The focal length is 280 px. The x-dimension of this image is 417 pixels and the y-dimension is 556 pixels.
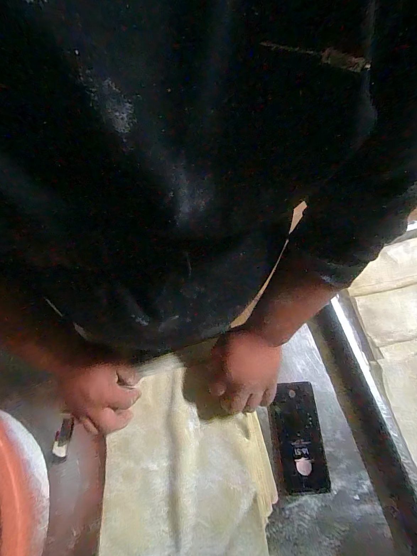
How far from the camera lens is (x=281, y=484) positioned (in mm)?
436

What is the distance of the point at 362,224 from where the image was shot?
0.989 ft

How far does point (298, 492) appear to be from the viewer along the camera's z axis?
431mm

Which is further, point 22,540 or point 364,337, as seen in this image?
point 364,337

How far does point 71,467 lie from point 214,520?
0.248 m

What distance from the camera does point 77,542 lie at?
42.4cm

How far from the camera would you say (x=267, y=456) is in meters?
0.453

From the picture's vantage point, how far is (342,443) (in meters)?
0.455

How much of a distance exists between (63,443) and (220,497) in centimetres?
27.2

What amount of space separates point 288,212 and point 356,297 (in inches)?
10.51

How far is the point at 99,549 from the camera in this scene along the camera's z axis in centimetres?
37.5

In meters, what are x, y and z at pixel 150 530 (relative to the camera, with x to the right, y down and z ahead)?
(-0.082, 0.359, 0.392)

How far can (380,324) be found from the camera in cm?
49.6

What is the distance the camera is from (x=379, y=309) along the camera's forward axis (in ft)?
1.661

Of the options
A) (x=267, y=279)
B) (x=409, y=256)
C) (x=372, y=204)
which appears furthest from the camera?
(x=409, y=256)

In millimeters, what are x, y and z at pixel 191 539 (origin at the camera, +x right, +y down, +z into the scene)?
(-23, 368, 388)

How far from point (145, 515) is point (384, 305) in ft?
1.704

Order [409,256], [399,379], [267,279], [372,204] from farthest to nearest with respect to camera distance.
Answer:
1. [409,256]
2. [399,379]
3. [267,279]
4. [372,204]

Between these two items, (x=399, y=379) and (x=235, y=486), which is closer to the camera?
(x=235, y=486)

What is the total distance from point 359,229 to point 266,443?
0.372 m

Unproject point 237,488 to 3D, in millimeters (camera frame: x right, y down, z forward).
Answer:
(43, 313, 410)

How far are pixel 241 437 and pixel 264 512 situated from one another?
108 mm

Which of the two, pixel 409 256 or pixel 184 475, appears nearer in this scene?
pixel 184 475
